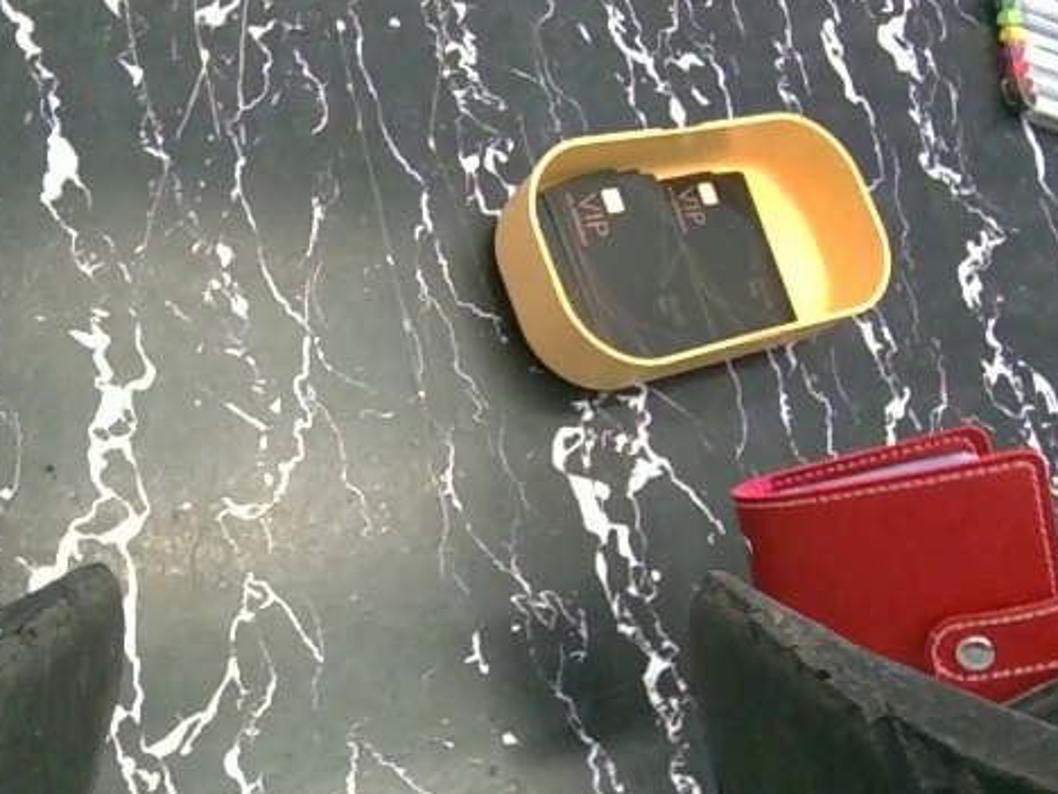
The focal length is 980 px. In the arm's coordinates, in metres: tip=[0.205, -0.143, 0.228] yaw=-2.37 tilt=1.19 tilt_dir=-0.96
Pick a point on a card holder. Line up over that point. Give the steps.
Card holder: at (905, 537)
Spot straight below the gripper: (181, 683)
Error right in the image ≈ 0.164 m
Error up in the image ≈ 0.031 m
Image right, in the arm's axes = (cos(yaw), sin(yaw)) = (cos(-2.37), sin(-2.37)) = (-0.717, -0.697)
Image up, in the arm's axes = (-sin(yaw), cos(yaw)) = (0.697, -0.717)
Move = error right × image right + error up × image up = 0.164 × (-0.717, -0.697) + 0.031 × (0.697, -0.717) = (-0.096, -0.137) m
New position = tip + move = (0.205, -0.143) + (-0.096, -0.137) = (0.109, -0.280) m
Distance to move = √((-0.096)² + (-0.137)²) = 0.167 m
Lined up before moving (within 0.02 m)? 0.167 ≥ 0.02, so no
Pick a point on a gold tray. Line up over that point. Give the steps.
Gold tray: at (778, 148)
Spot straight below the gripper: (181, 683)
Error right in the image ≈ 0.265 m
Error up in the image ≈ 0.260 m
Image right, in the arm's axes = (cos(yaw), sin(yaw)) = (cos(-2.37), sin(-2.37)) = (-0.717, -0.697)
Image up, in the arm's axes = (-sin(yaw), cos(yaw)) = (0.697, -0.717)
Move = error right × image right + error up × image up = 0.265 × (-0.717, -0.697) + 0.260 × (0.697, -0.717) = (-0.009, -0.371) m
New position = tip + move = (0.205, -0.143) + (-0.009, -0.371) = (0.196, -0.514) m
Distance to move = √((-0.009)² + (-0.371)²) = 0.371 m
Lined up before moving (within 0.02 m)? 0.371 ≥ 0.02, so no
